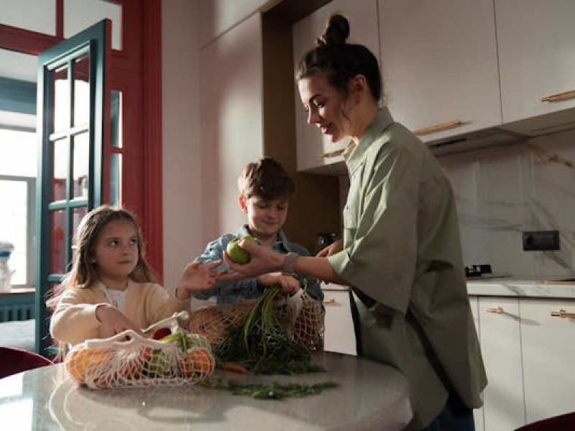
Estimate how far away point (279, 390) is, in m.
0.729
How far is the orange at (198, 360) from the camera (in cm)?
79.9
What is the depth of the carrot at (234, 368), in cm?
88.4
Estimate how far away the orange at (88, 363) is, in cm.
77.4
